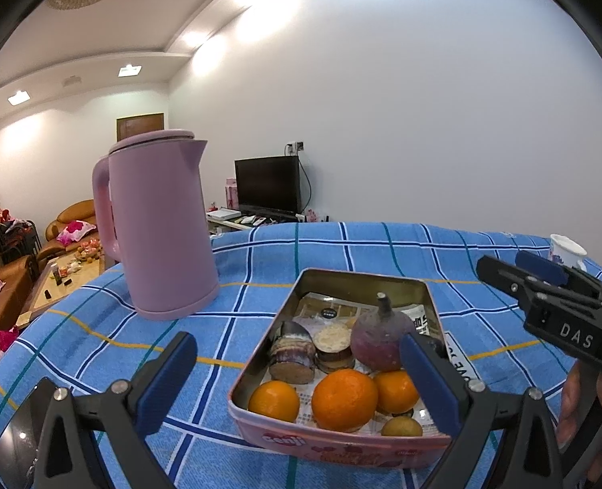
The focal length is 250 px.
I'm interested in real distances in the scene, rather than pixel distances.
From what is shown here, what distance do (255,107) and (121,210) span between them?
86.27 inches

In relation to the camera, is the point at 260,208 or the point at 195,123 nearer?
the point at 260,208

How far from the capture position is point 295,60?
1584 millimetres

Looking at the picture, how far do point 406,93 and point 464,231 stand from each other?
3.954 ft

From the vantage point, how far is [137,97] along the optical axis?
2.922 metres

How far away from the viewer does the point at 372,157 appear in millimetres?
1455

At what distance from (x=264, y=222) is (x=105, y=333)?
68.66 inches

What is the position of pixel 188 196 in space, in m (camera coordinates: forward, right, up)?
(0.265, -0.132, 0.059)

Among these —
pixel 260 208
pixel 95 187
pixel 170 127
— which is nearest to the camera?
pixel 95 187

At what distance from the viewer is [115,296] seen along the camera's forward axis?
282mm

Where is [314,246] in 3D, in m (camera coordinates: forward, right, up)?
(0.385, 0.021, -0.002)

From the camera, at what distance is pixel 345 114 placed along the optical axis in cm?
148.4

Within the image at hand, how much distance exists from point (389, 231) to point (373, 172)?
120.3cm

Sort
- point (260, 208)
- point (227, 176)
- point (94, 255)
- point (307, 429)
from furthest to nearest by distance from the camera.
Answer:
point (227, 176), point (260, 208), point (94, 255), point (307, 429)

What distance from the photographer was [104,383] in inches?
6.06

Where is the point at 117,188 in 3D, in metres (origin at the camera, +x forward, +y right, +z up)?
(0.220, -0.211, 0.070)

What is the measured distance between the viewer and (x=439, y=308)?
276 mm

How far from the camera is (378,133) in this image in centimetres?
138.0

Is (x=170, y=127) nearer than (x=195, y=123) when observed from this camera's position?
No

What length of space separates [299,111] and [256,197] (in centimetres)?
81.9

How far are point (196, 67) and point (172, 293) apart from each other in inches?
143.21

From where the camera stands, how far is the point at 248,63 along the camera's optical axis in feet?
6.250

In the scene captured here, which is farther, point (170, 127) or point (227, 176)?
point (170, 127)
